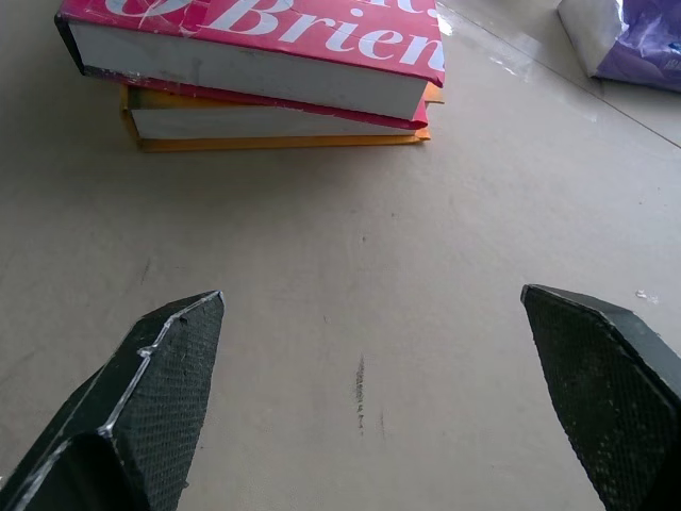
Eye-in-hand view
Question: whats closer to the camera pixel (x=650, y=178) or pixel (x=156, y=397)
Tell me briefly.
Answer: Pixel (x=156, y=397), it seems.

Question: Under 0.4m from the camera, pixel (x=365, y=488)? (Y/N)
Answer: Y.

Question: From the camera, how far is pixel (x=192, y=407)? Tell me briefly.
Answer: Around 0.081m.

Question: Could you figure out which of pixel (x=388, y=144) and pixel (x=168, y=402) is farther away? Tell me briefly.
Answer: Pixel (x=388, y=144) is further away.

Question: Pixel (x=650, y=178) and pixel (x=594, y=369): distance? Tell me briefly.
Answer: Close to 0.231m.

